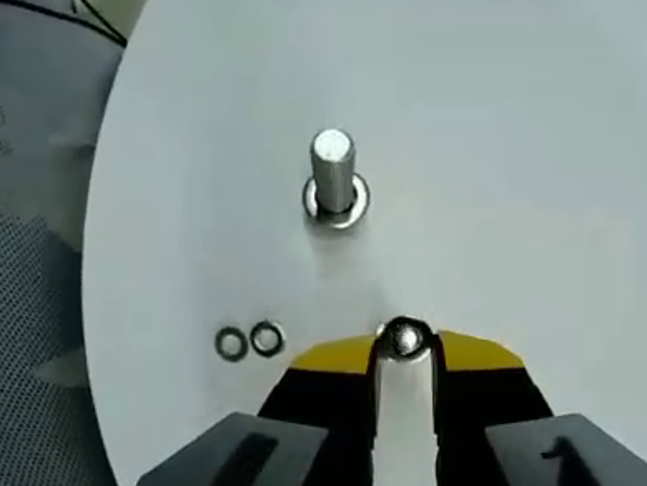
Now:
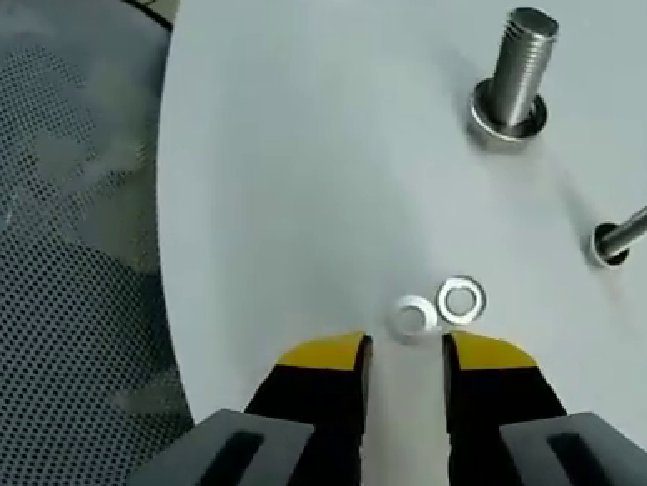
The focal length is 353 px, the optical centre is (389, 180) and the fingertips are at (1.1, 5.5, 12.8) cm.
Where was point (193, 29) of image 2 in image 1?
[144, 55]
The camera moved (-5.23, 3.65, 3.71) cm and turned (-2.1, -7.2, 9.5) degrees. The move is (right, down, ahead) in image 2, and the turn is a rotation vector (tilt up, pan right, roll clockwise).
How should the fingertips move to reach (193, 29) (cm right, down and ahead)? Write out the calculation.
Match in image 1: (144, 55)
Lens distortion: too large to triangulate
Estimated depth ≈ 22.6 cm
Right of the camera ≈ -15.3 cm
Down from the camera ≈ -11.8 cm
Offset = (right, down, depth) - fingertips = (-15.3, -11.8, 22.6) - (1.1, 5.5, 12.8) = (-16.4, -17.3, 9.8) cm
Would the fingertips close on that exact spot? no
